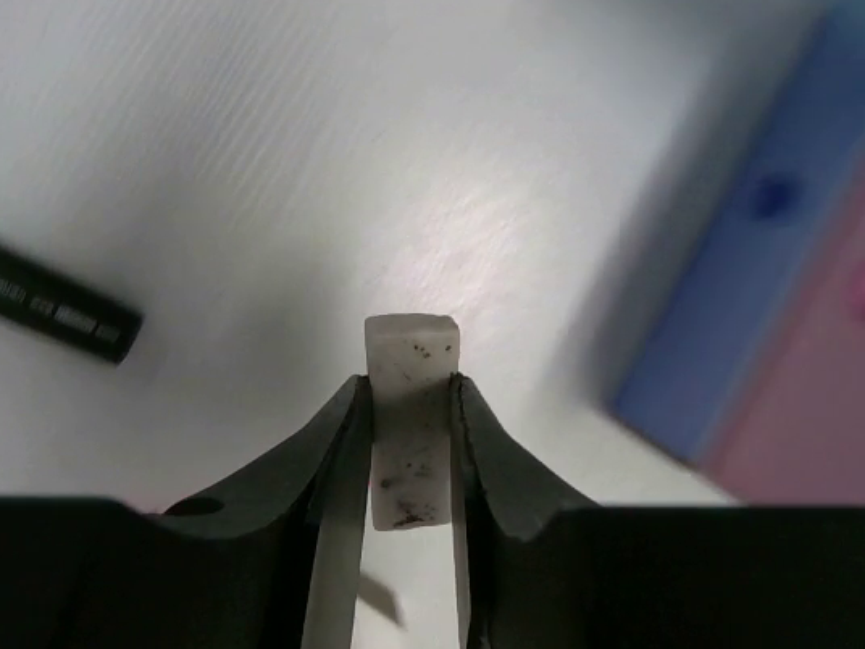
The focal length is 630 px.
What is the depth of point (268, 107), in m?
0.255
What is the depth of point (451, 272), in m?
0.276
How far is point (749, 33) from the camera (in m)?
0.287
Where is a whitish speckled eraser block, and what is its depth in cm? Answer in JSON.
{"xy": [412, 346], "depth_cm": 14.6}
